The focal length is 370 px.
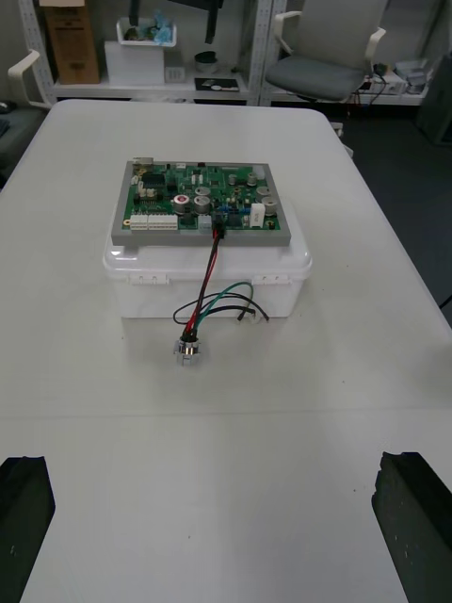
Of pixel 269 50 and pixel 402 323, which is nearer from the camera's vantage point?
pixel 402 323

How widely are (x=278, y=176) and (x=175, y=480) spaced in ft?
2.091

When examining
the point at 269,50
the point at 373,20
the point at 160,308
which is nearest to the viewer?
the point at 160,308

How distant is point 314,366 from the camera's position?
0.468 metres

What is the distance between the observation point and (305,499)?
36.2cm

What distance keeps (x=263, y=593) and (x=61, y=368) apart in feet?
1.022

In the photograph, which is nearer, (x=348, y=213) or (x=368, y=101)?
(x=348, y=213)

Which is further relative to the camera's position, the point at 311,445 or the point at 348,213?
the point at 348,213

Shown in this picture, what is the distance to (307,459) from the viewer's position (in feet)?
1.277

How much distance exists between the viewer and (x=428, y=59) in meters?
2.786

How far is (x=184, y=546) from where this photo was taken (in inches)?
12.95

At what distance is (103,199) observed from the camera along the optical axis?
2.252 ft

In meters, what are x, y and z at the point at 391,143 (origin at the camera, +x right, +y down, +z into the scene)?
(1.174, -1.093, 2.554)

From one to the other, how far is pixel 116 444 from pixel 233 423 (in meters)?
0.126

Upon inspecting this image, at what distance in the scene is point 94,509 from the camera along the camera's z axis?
34.4 cm

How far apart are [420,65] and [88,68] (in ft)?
7.965

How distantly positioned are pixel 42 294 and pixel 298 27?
7.700 feet

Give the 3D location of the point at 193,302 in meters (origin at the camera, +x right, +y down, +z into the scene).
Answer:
(-0.036, 0.003, 0.459)

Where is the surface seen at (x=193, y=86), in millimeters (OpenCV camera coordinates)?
(-209, -1527, 2613)

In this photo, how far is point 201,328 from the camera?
0.496 metres

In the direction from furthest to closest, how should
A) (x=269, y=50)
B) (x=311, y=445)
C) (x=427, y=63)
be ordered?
(x=427, y=63), (x=269, y=50), (x=311, y=445)

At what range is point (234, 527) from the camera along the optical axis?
0.342 meters

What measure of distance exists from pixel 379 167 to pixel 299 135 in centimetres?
161.7
